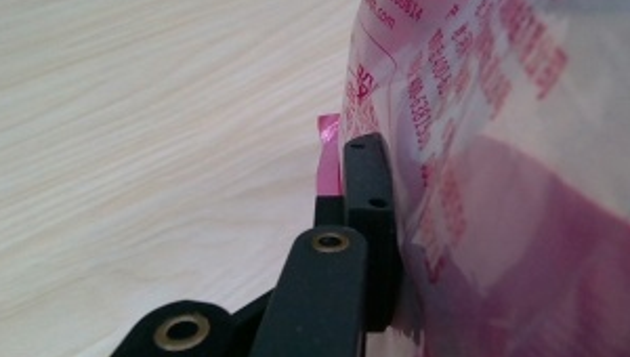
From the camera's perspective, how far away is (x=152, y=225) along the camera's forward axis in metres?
0.198

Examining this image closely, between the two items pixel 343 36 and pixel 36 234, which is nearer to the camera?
pixel 36 234

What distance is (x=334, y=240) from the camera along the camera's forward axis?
76 millimetres

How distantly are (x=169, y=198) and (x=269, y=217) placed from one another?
0.153ft

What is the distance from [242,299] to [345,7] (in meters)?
0.209

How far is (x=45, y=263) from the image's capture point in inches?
7.47

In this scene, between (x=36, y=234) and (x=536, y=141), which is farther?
(x=36, y=234)

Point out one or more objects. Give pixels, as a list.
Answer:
- film [540, 133]

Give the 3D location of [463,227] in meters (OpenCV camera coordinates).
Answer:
(0.023, 0.008, 0.068)

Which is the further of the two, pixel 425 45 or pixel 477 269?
pixel 425 45

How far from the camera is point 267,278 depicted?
17.8 centimetres

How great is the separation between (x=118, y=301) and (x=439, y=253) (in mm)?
144

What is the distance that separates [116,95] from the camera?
0.254 metres

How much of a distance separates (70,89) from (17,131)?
36mm

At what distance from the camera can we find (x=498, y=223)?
62 mm

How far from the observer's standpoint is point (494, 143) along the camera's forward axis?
0.063 meters

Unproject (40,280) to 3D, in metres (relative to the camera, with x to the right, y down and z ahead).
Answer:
(-0.105, 0.039, 0.185)

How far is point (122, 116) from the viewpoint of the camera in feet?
0.798
